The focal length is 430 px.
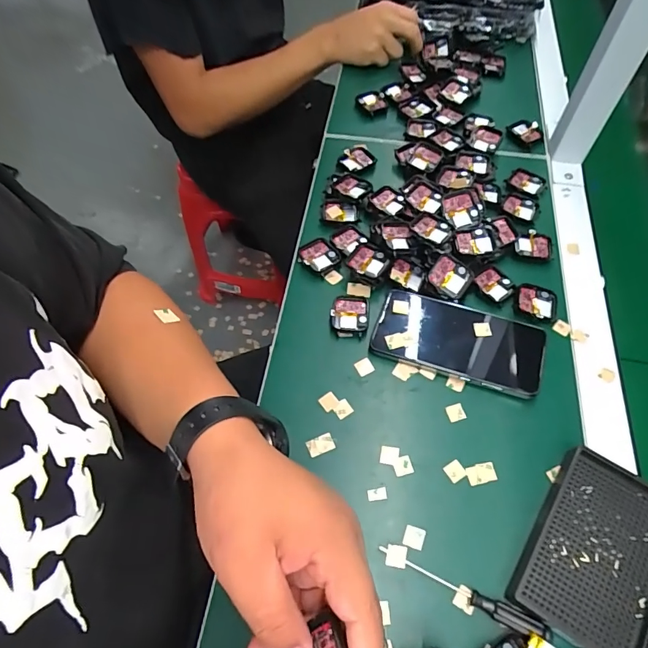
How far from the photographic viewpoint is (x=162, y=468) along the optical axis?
329 millimetres

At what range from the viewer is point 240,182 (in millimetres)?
842

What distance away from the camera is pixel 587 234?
1.643 ft

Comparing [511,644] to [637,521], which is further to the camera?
[637,521]

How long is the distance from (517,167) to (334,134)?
245 mm

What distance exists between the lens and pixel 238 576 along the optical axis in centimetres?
20.7

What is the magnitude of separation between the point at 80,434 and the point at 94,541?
0.224 ft

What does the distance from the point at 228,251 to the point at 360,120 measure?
892mm

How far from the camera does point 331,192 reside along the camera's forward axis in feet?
1.74

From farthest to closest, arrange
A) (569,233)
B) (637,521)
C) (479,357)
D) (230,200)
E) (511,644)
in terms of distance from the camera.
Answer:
(230,200) > (569,233) > (479,357) > (637,521) > (511,644)

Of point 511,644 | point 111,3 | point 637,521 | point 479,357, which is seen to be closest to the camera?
point 511,644

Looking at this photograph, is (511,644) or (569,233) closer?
(511,644)

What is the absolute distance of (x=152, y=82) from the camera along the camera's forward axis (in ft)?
2.29

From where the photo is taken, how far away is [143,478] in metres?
0.31

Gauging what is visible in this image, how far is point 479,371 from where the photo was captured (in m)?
0.40

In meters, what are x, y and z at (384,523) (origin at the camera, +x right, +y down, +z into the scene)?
(0.050, 0.164, 0.339)

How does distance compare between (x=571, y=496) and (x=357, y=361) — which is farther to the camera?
(x=357, y=361)

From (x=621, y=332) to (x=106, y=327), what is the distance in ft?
1.61

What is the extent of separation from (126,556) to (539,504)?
316mm

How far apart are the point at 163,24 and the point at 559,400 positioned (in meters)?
0.67

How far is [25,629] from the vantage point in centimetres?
21.3

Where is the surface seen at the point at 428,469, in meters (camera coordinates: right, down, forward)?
(0.092, 0.128, 0.361)

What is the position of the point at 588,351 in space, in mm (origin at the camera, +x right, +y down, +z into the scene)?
(265, 28, 413)
